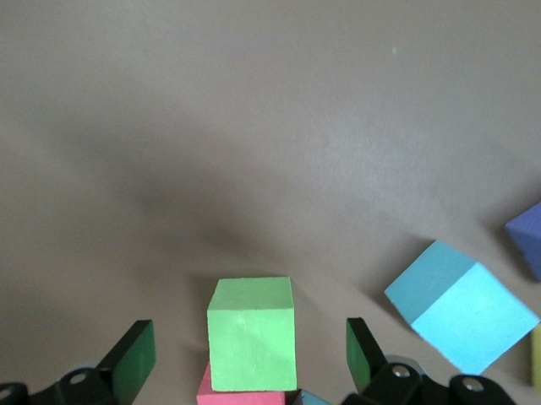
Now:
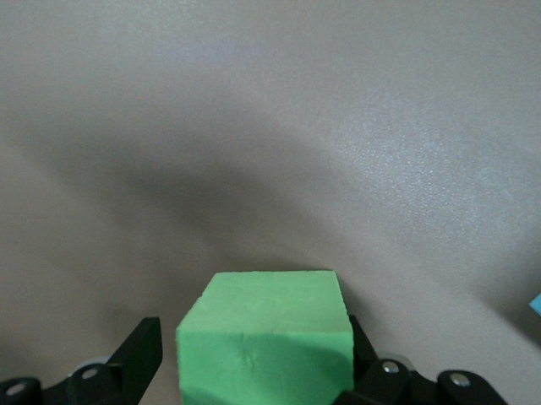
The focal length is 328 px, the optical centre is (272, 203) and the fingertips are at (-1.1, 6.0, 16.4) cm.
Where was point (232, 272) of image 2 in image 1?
[229, 278]
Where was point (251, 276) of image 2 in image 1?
[241, 281]
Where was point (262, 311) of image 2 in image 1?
[249, 300]
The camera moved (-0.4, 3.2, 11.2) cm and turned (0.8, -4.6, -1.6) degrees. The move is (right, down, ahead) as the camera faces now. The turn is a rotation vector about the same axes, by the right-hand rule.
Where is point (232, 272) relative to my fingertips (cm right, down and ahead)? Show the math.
Same point in image 1: (229, 278)
Lens distortion: small, but the shift is too small to rely on once the turn is undone
Depth by eye ≈ 15.9 cm
Right of the camera = (x - centre x) * depth / focal length = (232 - 272) * 15.9 / 328 = -1.9 cm
Down from the camera = (y - centre y) * depth / focal length = (272 - 203) * 15.9 / 328 = 3.3 cm
From the fingertips = (right, down, depth) - fingertips = (-1.9, 3.3, 15.9) - (-1.1, 6.0, 16.4) = (-0.8, -2.7, -0.5) cm
Between the fingers? no
